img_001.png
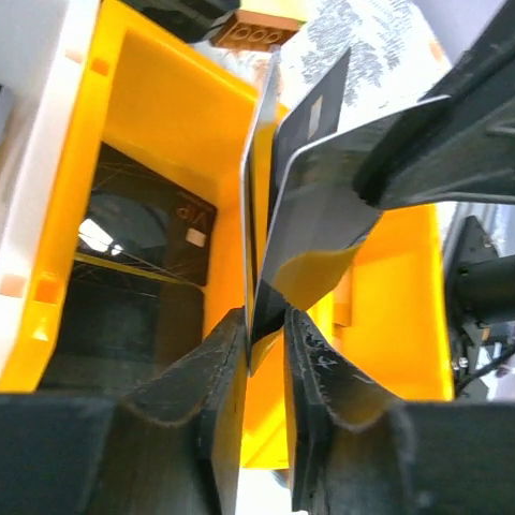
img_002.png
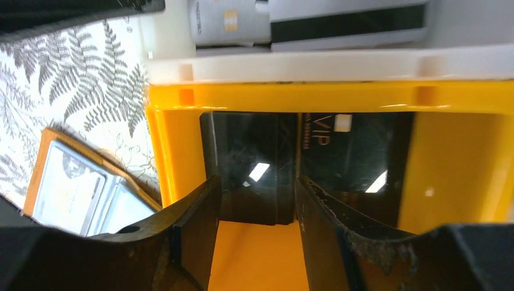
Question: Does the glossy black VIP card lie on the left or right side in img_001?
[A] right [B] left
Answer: [B]

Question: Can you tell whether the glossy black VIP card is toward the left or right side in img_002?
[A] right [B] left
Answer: [A]

